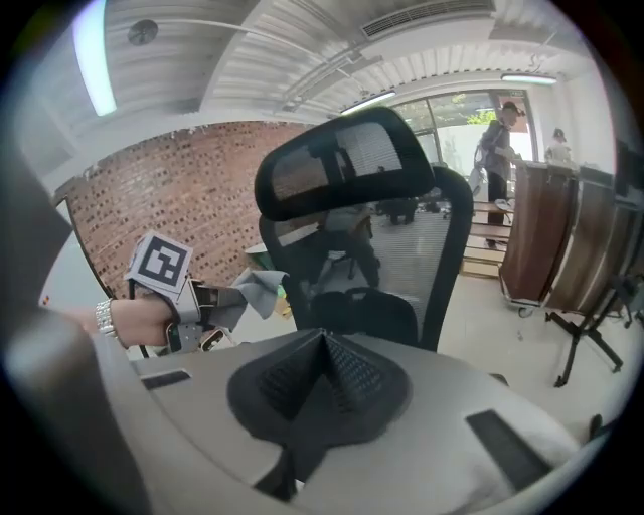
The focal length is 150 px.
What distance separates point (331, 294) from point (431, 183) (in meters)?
0.312

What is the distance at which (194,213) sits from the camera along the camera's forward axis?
132.0cm

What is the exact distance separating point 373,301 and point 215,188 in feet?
6.475

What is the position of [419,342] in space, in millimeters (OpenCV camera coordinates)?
(240, 222, 310)

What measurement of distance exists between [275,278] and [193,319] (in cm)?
15.5

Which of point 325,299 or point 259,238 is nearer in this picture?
point 325,299

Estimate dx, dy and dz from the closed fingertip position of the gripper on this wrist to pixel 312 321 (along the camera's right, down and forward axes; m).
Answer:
(-0.026, 0.150, 0.327)

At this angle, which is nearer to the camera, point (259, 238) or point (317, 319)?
point (317, 319)

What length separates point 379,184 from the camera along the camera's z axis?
9.09 inches

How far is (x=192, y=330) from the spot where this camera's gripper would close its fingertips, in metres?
0.174

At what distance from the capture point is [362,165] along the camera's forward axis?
0.225m

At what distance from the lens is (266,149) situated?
1.885 meters

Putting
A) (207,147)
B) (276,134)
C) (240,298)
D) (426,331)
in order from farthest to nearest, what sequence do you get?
(276,134) → (207,147) → (426,331) → (240,298)

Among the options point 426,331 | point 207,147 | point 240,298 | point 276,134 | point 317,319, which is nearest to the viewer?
point 240,298

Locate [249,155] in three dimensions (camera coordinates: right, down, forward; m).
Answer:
(-1.001, -1.334, 1.710)

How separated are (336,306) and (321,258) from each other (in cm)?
13.8

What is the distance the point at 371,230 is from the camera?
0.282 meters

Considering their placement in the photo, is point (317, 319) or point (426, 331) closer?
point (426, 331)

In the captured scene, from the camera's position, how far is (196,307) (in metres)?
0.151

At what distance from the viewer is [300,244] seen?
0.352m

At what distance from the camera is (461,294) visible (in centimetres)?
94.5

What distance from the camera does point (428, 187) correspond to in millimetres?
196

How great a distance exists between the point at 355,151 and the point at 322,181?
7.9 cm

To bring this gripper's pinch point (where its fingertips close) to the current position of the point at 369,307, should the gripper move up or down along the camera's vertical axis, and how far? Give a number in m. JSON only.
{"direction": "down", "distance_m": 0.075}

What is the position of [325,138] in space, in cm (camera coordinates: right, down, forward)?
(0.4, -20.4, 22.8)

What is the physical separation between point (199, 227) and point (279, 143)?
68.50 inches

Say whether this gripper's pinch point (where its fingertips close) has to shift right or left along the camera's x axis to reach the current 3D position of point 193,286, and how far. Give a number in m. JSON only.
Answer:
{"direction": "left", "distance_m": 0.161}
